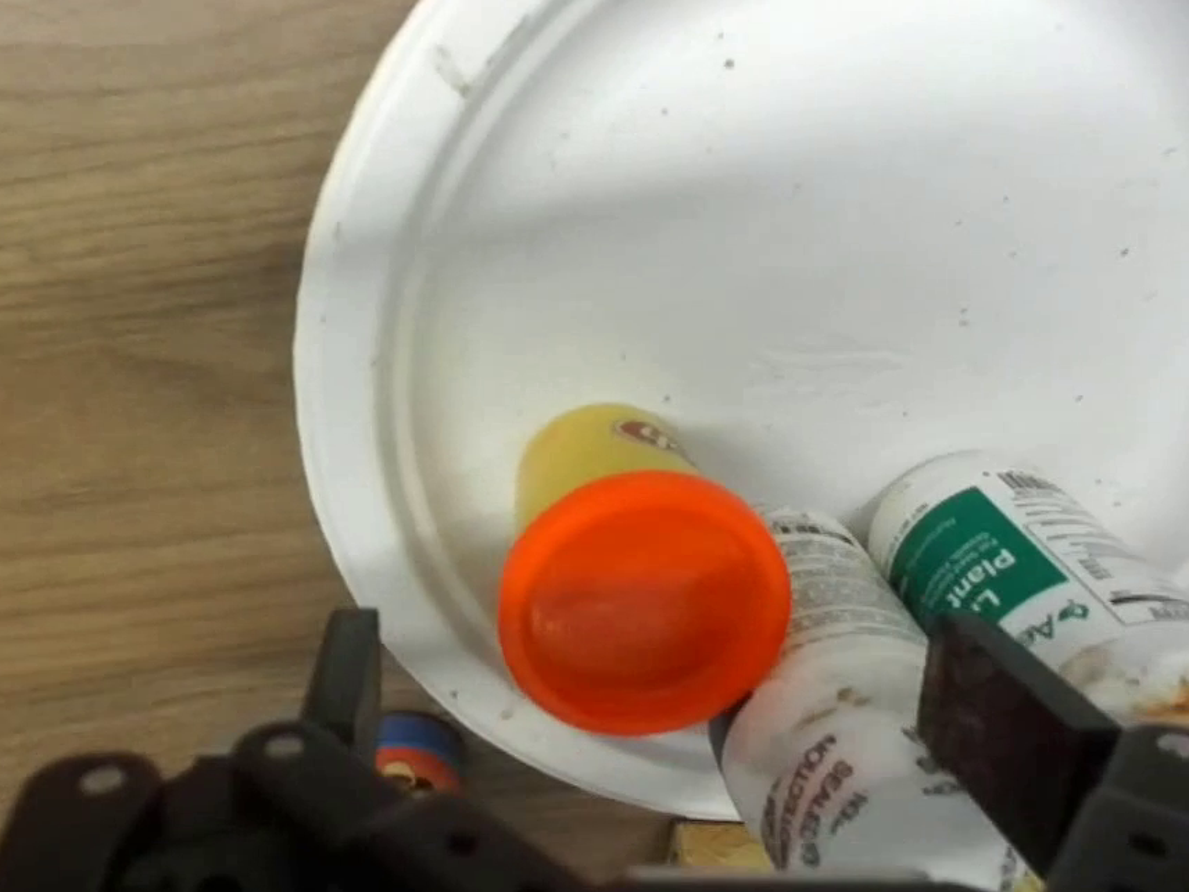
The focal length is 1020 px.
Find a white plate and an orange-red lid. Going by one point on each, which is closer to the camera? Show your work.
White plate: pixel (881, 230), depth ~ 19.9 cm
Orange-red lid: pixel (647, 587), depth ~ 17.2 cm
Comparison: 17.2 < 19.9
Answer: orange-red lid
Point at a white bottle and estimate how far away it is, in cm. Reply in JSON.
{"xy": [992, 550], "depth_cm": 19.1}
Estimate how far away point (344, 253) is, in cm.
18.0
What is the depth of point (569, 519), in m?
0.166
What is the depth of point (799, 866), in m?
0.163
